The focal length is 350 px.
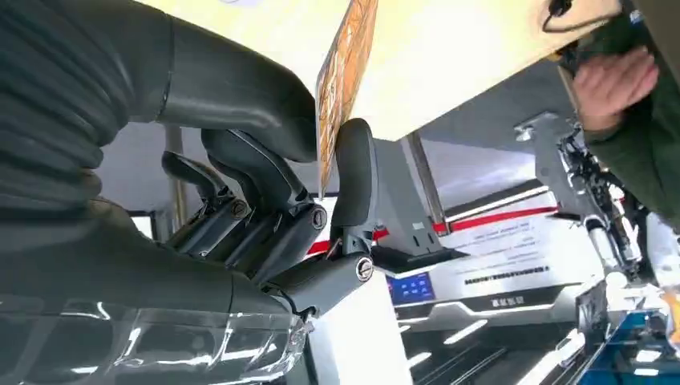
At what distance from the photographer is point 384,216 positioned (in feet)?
5.162

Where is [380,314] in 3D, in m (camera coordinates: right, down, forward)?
(0.453, 1.344, 3.909)

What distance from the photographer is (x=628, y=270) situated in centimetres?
177.5

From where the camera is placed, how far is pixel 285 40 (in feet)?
1.221

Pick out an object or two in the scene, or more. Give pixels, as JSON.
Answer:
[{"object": "card", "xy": [343, 75]}]

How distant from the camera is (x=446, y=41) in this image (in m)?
0.440

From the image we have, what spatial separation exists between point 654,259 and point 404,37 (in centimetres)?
194.2

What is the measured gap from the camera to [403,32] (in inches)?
15.96

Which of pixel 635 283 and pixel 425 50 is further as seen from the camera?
pixel 635 283

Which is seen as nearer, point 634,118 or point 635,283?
point 634,118

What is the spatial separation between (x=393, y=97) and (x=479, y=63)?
135mm

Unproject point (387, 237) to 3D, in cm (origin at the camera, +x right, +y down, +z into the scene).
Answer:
(21.1, 18.8, 154.6)

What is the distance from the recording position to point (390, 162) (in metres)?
1.650

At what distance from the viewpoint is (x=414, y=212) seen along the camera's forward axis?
1.572 metres

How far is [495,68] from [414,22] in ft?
0.696

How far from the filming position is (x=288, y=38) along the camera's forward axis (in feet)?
1.219

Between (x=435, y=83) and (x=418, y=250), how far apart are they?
1.020 m
